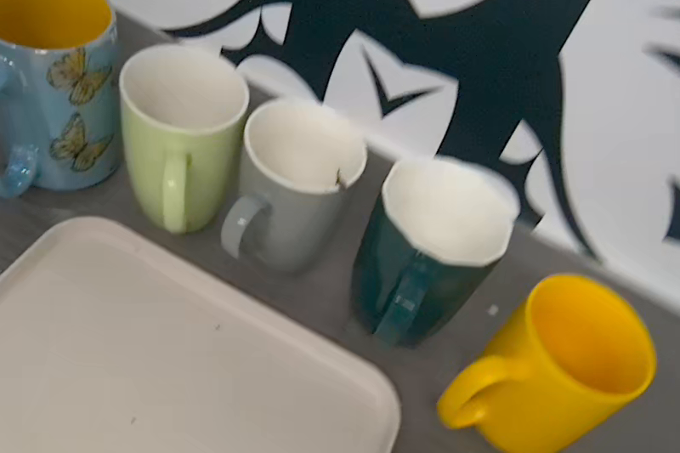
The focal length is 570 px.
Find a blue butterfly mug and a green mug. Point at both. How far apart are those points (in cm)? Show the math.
Blue butterfly mug: at (45, 80), depth: about 35.3 cm
Green mug: at (181, 133), depth: about 34.7 cm
Gap across the image: about 9.1 cm
Depth gap = 35.3 - 34.7 = 0.6 cm
Total distance = sqrt(gap across the image^2 + depth gap^2) = sqrt(9.1^2 + 0.6^2) = 9.1 cm
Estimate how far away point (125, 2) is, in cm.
60.8
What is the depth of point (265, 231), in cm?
38.1
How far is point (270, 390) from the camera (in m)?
0.379
